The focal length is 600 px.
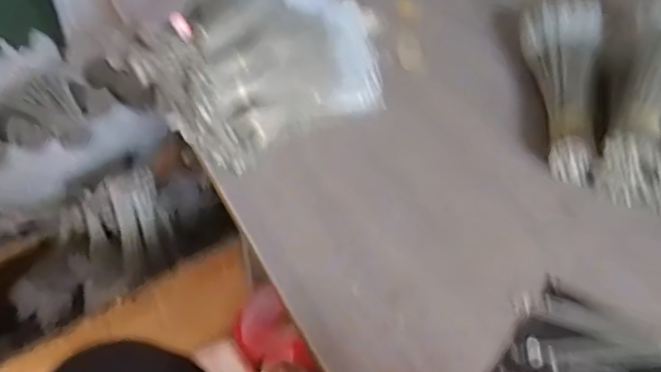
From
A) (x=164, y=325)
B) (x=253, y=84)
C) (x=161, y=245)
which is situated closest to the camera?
(x=253, y=84)

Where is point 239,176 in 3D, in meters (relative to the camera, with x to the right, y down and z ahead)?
(-0.094, -0.010, 0.626)

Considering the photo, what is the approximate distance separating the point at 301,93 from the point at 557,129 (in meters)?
0.282

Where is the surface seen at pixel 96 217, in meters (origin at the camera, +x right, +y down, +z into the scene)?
(-0.361, 0.049, 0.944)

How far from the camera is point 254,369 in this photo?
894mm

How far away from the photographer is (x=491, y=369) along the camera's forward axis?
18.78 inches

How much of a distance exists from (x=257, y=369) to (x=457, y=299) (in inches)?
18.29

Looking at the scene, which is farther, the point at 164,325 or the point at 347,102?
the point at 164,325

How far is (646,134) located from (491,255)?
0.195 m

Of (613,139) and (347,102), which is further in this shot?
(347,102)

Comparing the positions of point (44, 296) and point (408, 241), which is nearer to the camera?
point (408, 241)

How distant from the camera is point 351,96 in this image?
0.676 metres

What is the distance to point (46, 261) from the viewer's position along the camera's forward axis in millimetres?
950

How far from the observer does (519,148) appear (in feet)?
2.120

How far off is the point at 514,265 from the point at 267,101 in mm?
307

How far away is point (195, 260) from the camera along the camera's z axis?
0.849m

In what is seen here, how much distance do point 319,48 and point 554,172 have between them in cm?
28.8

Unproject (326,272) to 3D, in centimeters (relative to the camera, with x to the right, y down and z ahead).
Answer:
(-0.3, 7.7, 53.4)

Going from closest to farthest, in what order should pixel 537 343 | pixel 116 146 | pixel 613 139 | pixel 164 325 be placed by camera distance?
pixel 537 343
pixel 613 139
pixel 164 325
pixel 116 146

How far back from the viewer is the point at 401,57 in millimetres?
759

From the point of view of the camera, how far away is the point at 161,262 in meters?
0.954

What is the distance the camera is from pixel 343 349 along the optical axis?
48.3 cm

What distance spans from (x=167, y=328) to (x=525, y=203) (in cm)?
53.1
